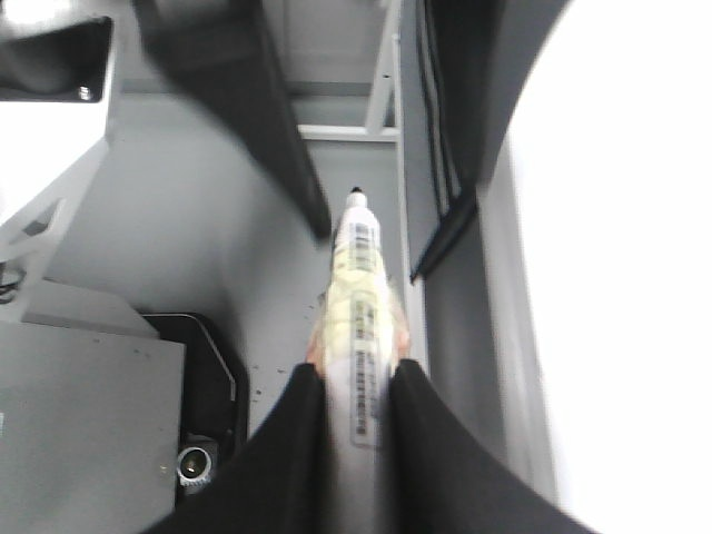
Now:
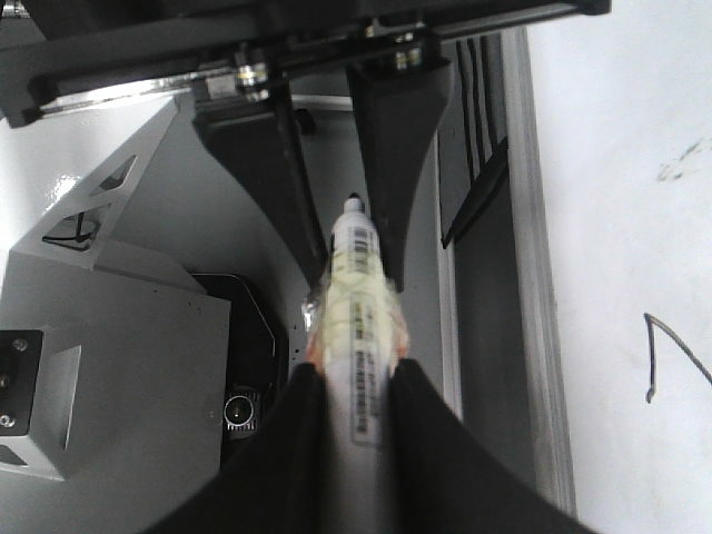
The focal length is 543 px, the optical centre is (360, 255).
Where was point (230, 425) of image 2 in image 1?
[184, 480]
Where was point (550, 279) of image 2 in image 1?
[533, 340]
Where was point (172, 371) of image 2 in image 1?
[117, 428]
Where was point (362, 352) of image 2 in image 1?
moved
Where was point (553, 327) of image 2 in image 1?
[540, 396]
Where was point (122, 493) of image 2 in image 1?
out of view
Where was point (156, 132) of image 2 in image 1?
[86, 171]
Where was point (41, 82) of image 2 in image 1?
moved
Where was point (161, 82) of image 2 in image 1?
moved
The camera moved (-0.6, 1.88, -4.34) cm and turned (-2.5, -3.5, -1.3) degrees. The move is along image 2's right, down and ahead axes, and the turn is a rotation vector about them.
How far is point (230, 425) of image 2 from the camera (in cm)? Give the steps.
Same point in image 1: (184, 480)
Lens distortion: small
Without the rotation = (184, 480) rotated by (2.5, 3.5, 1.3) degrees = (218, 446)
Parallax in y = 446 − 425 = 21 px
Pixels from centre = 446 − 255 = 191 px
Depth = (focal length × move down − pixels from centre × move ahead) / parallax = (543 × 1.88 − 191 × (-4.34)) / 21 = (1020.84 − (-828.94)) / 21 = 1849.78 / 21 = 88.1 cm
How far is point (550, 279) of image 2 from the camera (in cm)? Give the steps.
Same point in image 1: (533, 340)
Lens distortion: small
Without the rotation = (533, 340) rotated by (2.5, 3.5, 1.3) degrees = (567, 322)
Parallax in y = 322 − 279 = 43 px
Pixels from centre = 322 − 255 = 67 px
Depth = (focal length × move down − pixels from centre × move ahead) / parallax = (543 × 1.88 − 67 × (-4.34)) / 43 = (1020.84 − (-290.78)) / 43 = 1311.62 / 43 = 30.5 cm
